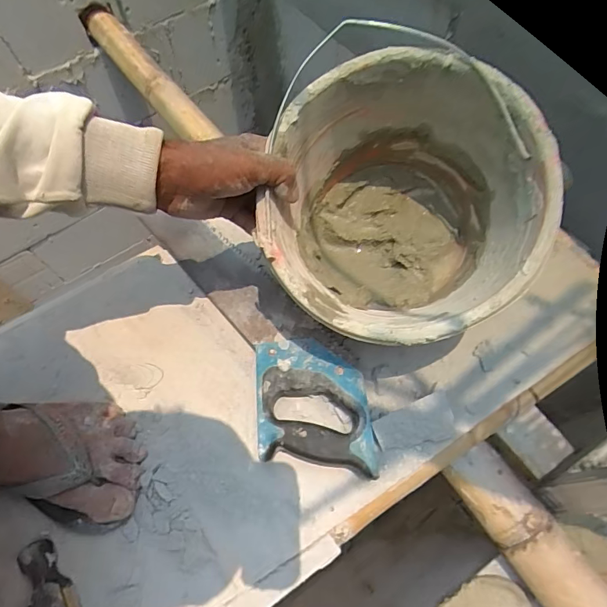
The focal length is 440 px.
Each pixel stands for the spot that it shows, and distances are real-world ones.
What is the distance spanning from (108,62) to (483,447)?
1030 millimetres

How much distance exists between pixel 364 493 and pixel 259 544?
0.108m

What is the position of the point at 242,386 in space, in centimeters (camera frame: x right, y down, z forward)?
(-6.6, 9.0, 47.5)

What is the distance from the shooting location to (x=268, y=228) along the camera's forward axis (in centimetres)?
37.3

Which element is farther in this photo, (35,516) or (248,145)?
(35,516)

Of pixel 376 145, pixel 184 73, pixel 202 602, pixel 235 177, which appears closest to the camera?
pixel 235 177

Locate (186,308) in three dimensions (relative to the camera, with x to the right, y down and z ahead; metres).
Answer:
(-0.140, 0.006, 0.525)

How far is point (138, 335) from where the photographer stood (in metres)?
0.513

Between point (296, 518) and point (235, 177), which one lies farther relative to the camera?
point (296, 518)

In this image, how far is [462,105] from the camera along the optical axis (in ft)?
1.329

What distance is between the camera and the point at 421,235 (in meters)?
0.496

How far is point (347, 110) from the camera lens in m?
0.422

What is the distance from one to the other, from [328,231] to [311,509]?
29.7cm

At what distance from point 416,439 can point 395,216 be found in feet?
0.823

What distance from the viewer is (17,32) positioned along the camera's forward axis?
863 millimetres

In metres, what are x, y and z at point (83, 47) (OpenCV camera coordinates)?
(-0.478, -0.555, 0.951)

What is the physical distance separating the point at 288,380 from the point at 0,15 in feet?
3.031

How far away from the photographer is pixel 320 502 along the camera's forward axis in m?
0.421

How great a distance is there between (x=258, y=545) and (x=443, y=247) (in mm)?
358

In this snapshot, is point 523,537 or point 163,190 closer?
point 163,190

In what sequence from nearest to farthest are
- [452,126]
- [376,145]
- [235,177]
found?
[235,177], [452,126], [376,145]

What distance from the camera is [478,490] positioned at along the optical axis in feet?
1.623

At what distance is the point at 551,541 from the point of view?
0.462m
